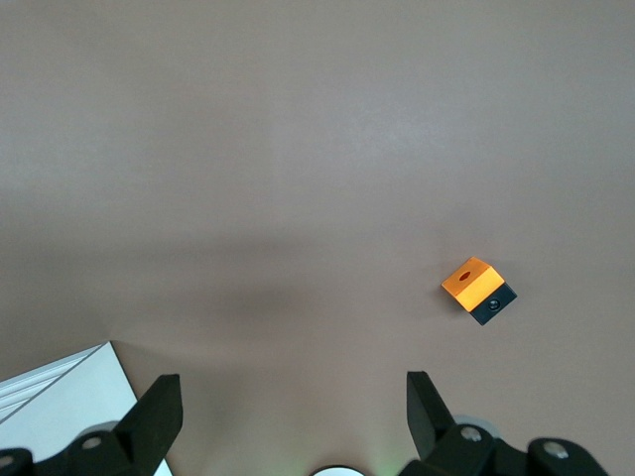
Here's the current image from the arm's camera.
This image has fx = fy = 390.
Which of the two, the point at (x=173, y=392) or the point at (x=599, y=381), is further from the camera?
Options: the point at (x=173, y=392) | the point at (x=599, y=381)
the point at (x=599, y=381)

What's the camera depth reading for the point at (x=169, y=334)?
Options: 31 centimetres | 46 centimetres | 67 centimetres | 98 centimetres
67 centimetres

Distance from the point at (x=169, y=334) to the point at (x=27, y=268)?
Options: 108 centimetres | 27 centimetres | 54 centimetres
27 centimetres

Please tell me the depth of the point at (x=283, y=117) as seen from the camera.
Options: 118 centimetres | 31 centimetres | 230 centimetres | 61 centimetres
61 centimetres

